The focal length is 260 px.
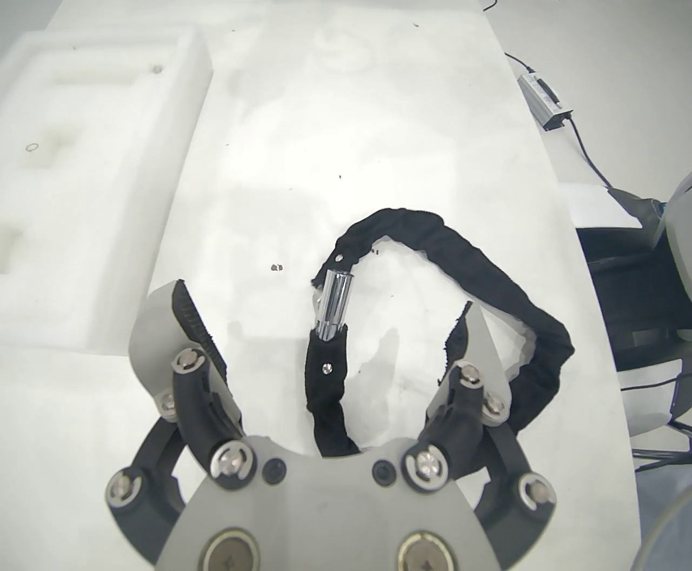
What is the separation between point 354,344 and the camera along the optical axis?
19.7cm

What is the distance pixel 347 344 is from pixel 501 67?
38.3cm

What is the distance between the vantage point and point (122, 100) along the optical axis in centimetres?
20.8

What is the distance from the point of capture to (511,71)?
294 millimetres

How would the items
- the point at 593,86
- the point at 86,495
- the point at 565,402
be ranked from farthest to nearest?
the point at 593,86 > the point at 565,402 > the point at 86,495

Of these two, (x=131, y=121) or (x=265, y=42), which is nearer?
(x=131, y=121)

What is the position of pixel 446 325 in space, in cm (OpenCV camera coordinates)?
(9.2, 2.8, 20.6)

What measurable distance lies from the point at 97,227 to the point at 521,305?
0.319 meters

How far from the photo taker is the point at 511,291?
202 mm

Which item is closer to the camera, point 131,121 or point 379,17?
point 131,121

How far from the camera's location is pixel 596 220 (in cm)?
55.1

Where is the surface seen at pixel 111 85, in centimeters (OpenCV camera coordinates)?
(-19.8, -18.5, 21.3)

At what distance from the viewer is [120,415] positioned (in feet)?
0.569

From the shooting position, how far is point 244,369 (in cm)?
18.8

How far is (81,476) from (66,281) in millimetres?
134

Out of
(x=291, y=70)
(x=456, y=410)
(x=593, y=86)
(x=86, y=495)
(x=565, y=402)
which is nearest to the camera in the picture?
(x=456, y=410)

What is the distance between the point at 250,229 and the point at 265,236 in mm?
15

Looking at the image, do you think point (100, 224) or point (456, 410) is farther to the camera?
point (100, 224)

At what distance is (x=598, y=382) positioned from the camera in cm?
20.0

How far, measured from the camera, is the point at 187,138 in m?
0.237

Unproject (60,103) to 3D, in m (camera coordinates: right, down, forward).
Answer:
(-0.243, -0.168, 0.205)

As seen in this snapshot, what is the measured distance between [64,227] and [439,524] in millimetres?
261

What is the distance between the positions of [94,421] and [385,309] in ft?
0.746
